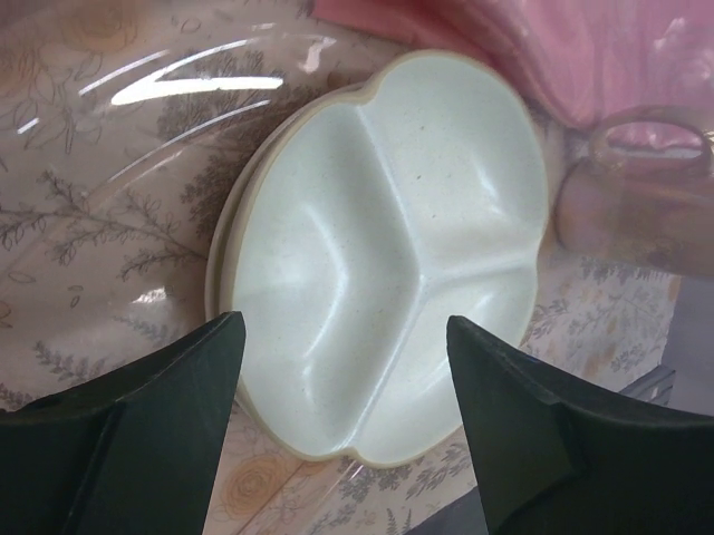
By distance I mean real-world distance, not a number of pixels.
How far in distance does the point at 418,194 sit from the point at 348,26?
9.1cm

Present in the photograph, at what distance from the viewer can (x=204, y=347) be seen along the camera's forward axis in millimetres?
112

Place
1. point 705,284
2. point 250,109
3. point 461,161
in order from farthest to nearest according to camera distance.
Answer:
point 705,284
point 461,161
point 250,109

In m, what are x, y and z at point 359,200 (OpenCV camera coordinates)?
(0.005, -0.033, 0.200)

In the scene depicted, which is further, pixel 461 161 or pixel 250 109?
pixel 461 161

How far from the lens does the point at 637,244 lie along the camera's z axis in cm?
32.1

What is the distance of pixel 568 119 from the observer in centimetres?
31.1

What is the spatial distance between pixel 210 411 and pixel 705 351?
765 mm

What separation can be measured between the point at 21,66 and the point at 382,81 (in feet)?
0.424

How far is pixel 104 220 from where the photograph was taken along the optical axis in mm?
173

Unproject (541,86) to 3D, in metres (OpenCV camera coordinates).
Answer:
(0.121, -0.116, 0.270)

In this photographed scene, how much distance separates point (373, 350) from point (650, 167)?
0.258m

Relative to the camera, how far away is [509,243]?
26.5cm

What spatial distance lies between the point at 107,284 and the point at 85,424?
134 mm

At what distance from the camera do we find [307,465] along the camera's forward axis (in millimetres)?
270

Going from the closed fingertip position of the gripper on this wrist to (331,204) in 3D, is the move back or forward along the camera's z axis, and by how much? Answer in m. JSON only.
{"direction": "forward", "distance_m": 0.052}

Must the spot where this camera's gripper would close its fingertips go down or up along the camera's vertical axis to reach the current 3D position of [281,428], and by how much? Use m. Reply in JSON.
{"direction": "down", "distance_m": 0.049}

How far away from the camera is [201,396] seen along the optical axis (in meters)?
0.109

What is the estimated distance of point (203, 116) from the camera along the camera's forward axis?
0.186m

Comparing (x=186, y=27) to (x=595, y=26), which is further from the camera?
(x=595, y=26)

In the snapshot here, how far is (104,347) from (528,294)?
0.242 m

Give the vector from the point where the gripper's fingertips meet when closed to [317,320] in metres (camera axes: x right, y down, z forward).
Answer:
(-0.014, 0.006, 0.068)

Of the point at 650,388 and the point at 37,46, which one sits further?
the point at 650,388

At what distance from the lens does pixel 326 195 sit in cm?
19.7

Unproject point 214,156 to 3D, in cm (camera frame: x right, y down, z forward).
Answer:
(-5.9, -5.1, 19.3)

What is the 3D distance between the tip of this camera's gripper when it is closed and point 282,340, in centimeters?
6.1

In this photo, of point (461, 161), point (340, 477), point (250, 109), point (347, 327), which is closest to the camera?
point (250, 109)
